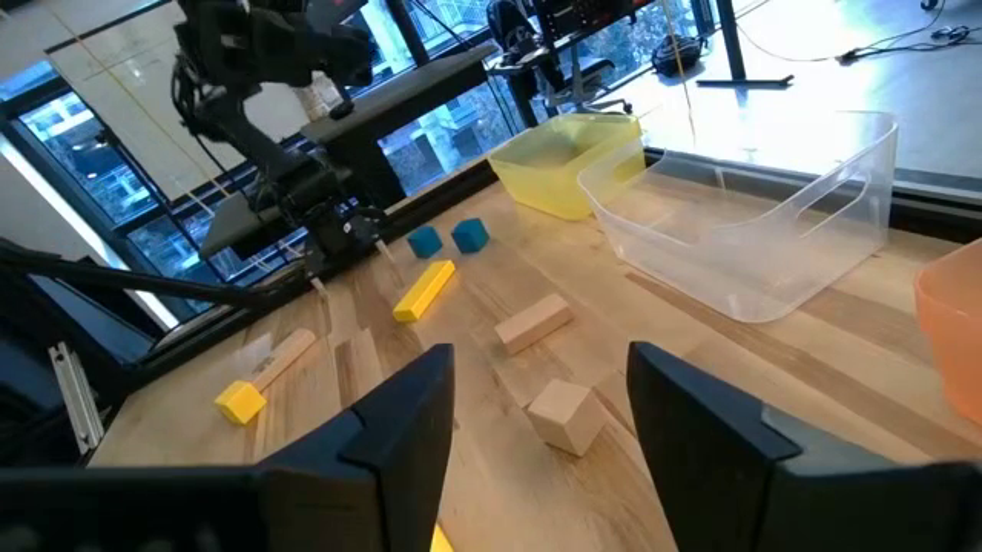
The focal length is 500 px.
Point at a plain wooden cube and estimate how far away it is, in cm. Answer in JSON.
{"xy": [563, 408], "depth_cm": 29.2}
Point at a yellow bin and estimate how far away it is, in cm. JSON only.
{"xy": [554, 151], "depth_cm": 73.4}
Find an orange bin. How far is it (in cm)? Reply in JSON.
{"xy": [949, 278], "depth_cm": 21.1}
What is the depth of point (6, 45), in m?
2.533
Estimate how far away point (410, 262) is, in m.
0.661
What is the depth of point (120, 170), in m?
2.892
